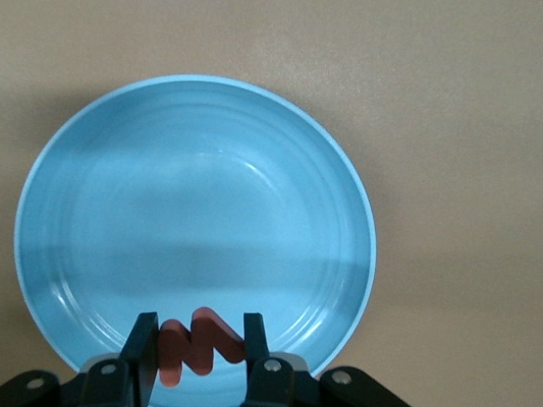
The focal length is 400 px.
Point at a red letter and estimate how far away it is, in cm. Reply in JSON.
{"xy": [200, 345], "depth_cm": 15.0}
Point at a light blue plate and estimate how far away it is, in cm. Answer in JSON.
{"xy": [194, 198], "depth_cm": 23.2}
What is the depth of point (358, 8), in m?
0.212
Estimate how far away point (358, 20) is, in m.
0.213
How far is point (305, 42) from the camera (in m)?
0.216
